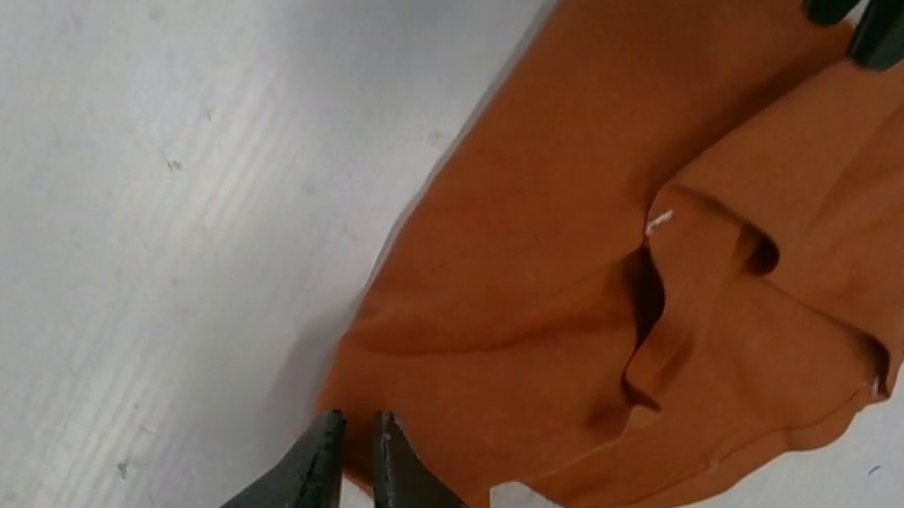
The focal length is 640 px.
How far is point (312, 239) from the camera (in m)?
0.182
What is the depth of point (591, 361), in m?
0.193
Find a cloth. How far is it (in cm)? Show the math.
Position in the image: (635, 301)
Edge pixels: (523, 483), (843, 26)
Apparent size = √((843 − 523)² + (483 − 26)²) = 558 px
Actual size ≈ 18.4 cm
Distance = focal length × actual size / apparent size = 640 × 18.4 / 558 = 21.1 cm
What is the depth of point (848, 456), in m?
0.232
